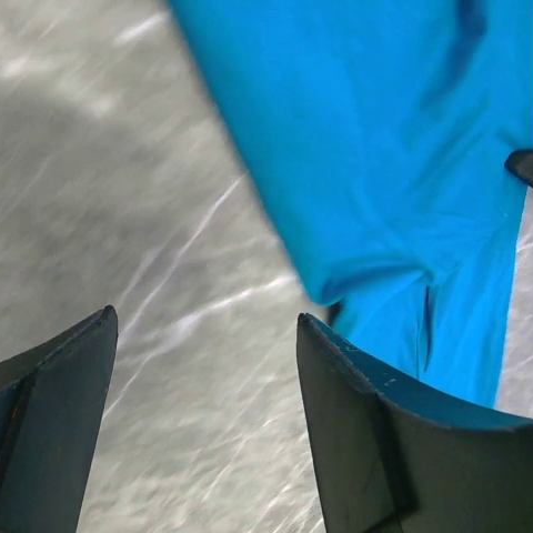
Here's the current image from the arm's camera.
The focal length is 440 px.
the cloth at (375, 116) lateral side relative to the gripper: right
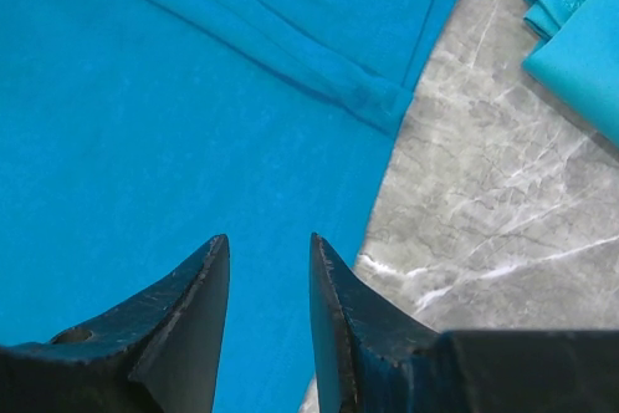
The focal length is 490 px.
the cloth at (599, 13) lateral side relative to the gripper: right
